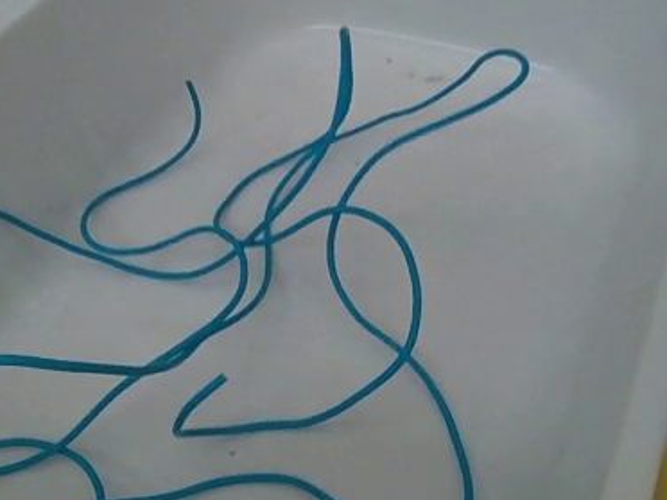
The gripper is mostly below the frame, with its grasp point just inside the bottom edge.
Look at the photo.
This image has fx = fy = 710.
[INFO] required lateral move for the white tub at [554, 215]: Right.
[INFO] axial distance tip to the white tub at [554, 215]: 10.8 centimetres.
